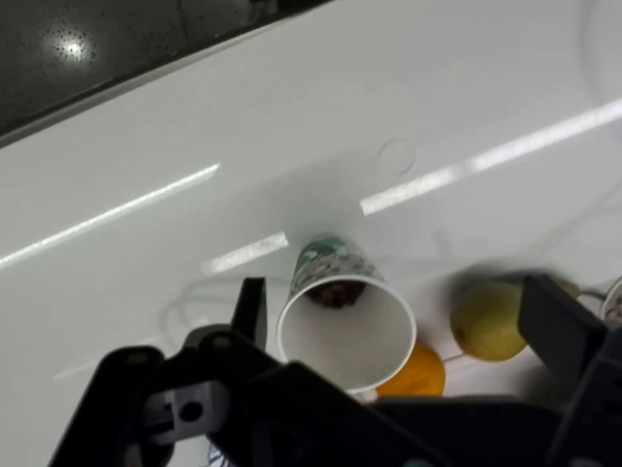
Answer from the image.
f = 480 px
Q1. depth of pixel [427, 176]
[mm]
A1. approximately 381 mm

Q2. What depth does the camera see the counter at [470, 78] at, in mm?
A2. approximately 358 mm

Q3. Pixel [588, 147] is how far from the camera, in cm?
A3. approximately 37.6 cm

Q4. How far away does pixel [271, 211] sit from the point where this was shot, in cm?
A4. approximately 38.8 cm

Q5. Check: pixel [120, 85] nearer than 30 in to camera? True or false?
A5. true

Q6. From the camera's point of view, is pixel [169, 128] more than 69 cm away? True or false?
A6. false

